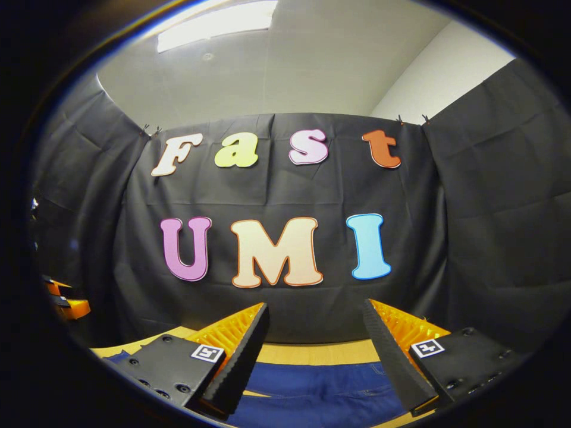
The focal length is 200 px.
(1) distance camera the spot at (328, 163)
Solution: About 0.808 meters from the camera.
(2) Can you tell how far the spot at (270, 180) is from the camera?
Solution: I'd estimate 0.791 meters.
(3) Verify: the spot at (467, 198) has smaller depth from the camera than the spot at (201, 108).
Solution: Yes
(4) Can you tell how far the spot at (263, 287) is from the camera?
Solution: I'd say 0.664 meters.
